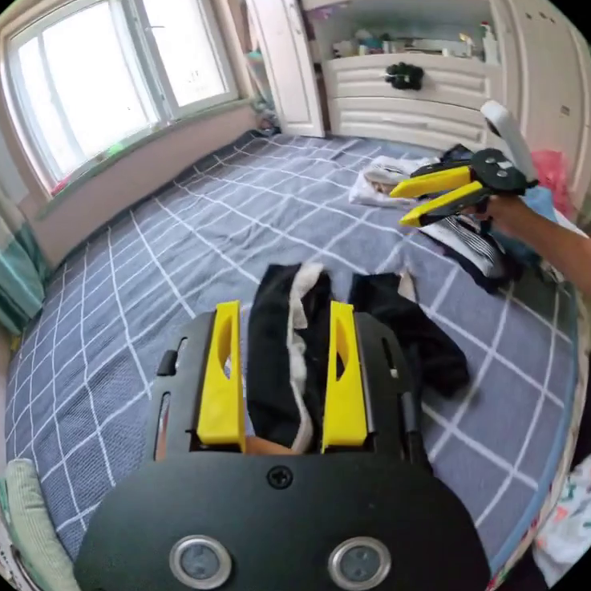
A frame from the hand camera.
the surface at 240,126 depth: 153.2 centimetres
distance between the surface at 240,126 and the surface at 200,307: 174.4 centimetres
depth of the surface at 482,308: 44.4 centimetres
distance from camera to the surface at 119,187: 113.6 centimetres
range the surface at 119,187 to the surface at 482,308: 194.1 centimetres
depth at the surface at 335,260: 62.3 centimetres
the surface at 214,118 camera range: 135.7 centimetres
depth at the surface at 417,149: 101.3 centimetres
